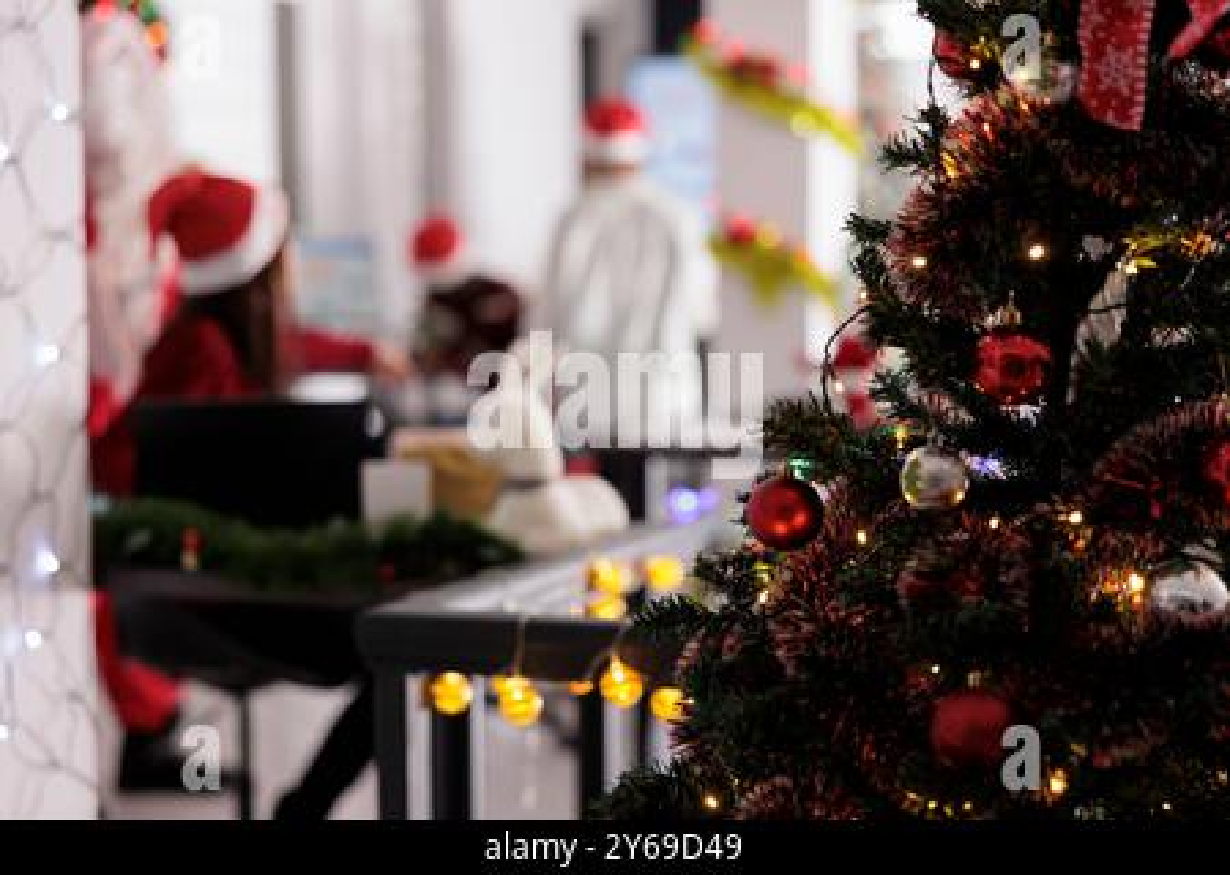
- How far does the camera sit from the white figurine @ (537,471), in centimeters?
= 430.7
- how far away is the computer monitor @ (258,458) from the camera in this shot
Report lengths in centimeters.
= 457.5
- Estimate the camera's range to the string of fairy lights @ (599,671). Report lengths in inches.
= 136.8
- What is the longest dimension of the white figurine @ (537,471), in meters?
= 0.319
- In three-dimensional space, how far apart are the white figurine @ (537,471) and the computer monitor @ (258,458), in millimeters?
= 558
